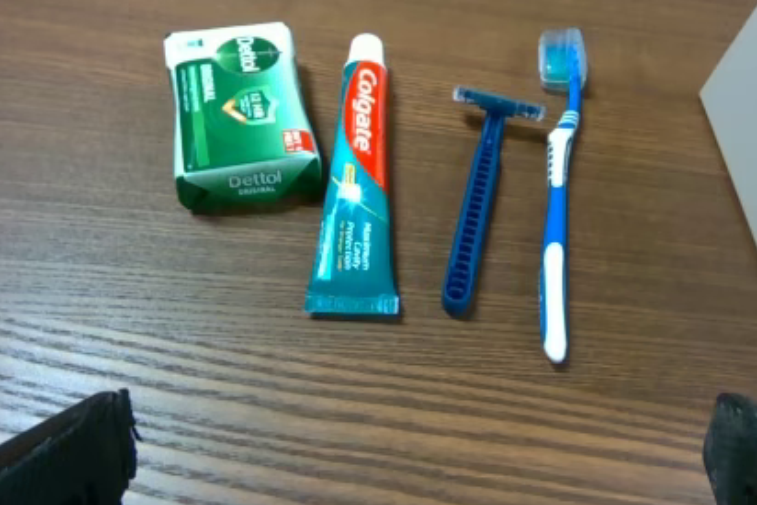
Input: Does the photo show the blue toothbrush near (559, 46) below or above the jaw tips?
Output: above
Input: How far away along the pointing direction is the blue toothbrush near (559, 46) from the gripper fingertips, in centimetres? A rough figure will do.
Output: approximately 26 cm
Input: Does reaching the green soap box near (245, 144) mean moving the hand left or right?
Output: left
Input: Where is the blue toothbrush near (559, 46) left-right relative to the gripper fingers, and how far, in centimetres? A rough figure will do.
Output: right: 7 cm
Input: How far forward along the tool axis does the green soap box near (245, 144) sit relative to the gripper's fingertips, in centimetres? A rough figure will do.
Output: approximately 15 cm
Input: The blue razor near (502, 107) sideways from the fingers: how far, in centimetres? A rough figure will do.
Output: right: 4 cm
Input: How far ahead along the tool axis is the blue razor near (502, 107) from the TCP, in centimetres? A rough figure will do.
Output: approximately 21 cm
